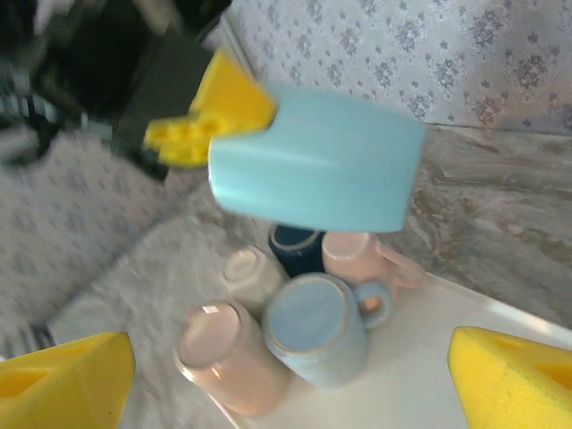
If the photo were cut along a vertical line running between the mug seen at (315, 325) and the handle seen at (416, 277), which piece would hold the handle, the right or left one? right
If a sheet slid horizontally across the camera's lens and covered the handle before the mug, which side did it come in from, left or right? right
